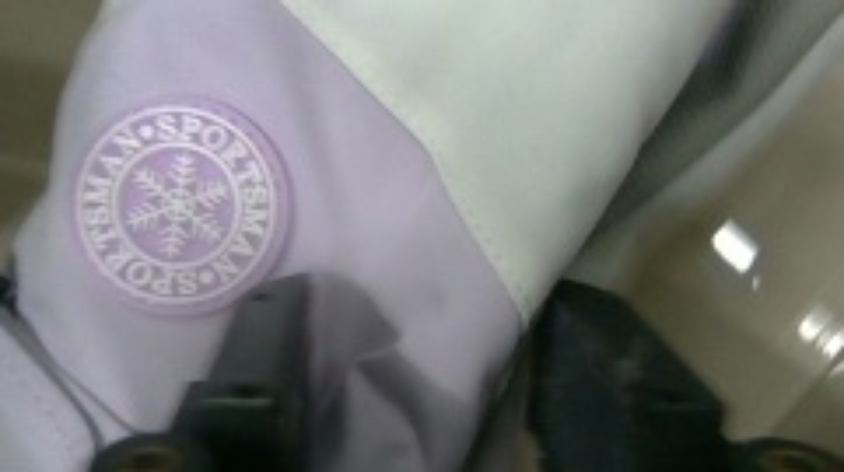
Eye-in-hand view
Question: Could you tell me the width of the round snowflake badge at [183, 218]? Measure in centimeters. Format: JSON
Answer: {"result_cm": 2.9}

